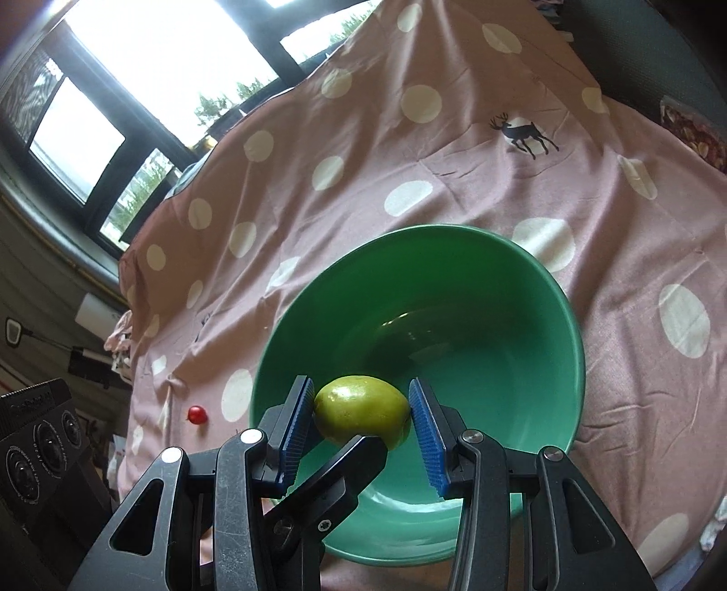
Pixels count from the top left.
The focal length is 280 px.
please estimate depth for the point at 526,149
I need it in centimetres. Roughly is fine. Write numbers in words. twenty-seven centimetres
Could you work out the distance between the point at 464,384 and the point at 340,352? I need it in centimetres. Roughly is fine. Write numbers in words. eleven centimetres
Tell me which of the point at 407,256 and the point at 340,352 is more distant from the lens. the point at 340,352
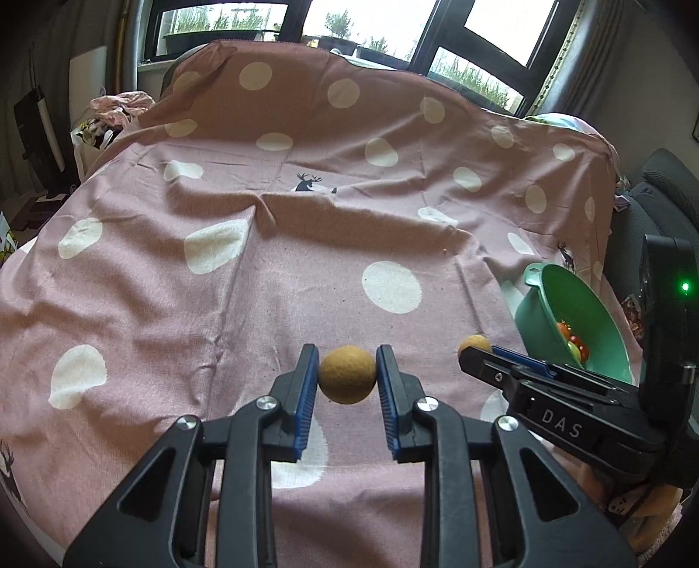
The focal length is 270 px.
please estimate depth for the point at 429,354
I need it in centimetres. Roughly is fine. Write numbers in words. twenty-three centimetres
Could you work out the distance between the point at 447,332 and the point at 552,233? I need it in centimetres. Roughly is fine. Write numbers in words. forty-eight centimetres
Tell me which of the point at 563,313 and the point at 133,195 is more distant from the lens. the point at 563,313
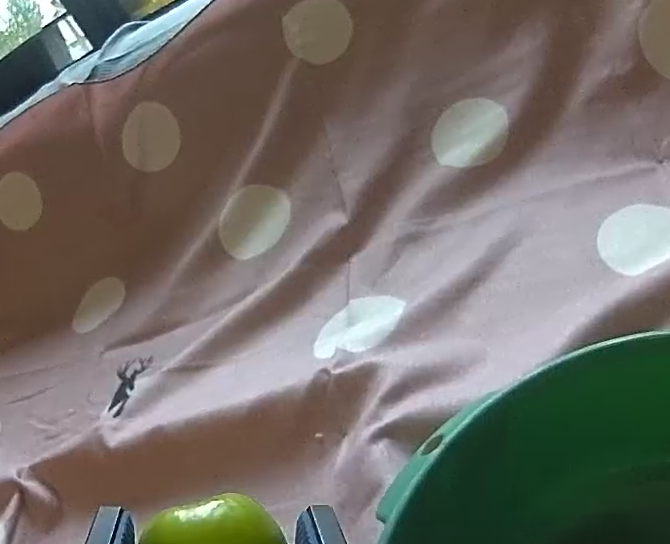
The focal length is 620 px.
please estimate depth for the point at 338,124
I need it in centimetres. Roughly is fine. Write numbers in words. fifty-four centimetres
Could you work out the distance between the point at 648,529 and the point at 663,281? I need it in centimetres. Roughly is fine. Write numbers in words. fifteen centimetres
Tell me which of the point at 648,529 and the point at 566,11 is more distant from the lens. the point at 566,11
